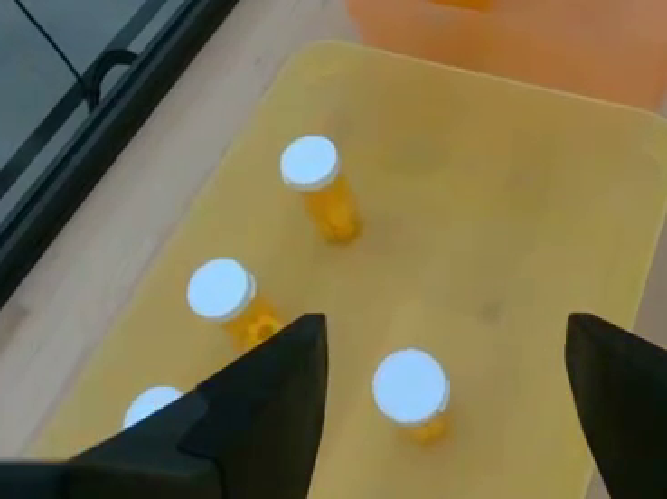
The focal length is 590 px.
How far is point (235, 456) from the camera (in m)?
0.063
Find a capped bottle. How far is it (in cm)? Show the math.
Location: (411, 396)
Edge pixels: (373, 395), (449, 395)
Apparent size = 449 - 373 = 76 px
Physical size: about 2.7 cm
Distance from the camera = focal length * physical size / apparent size = 590 * 2.7 / 76 = 21.0 cm
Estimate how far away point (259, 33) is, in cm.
39.5
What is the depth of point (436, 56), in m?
0.325
